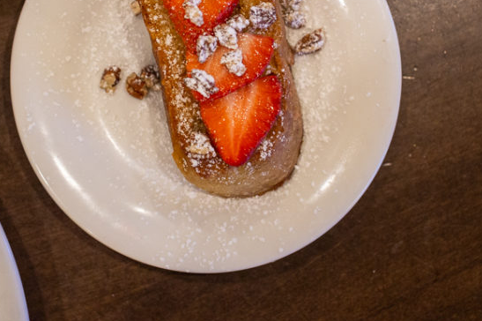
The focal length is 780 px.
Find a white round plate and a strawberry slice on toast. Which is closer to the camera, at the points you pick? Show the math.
White round plate: at (135, 133), depth ≈ 37.6 cm
Strawberry slice on toast: at (242, 118), depth ≈ 34.2 cm
Compare the depths: 34.2 < 37.6
Answer: strawberry slice on toast
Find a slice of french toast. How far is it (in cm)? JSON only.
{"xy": [211, 96], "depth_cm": 34.2}
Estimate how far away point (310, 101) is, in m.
0.38
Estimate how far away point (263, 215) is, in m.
0.36
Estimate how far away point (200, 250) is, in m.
0.36
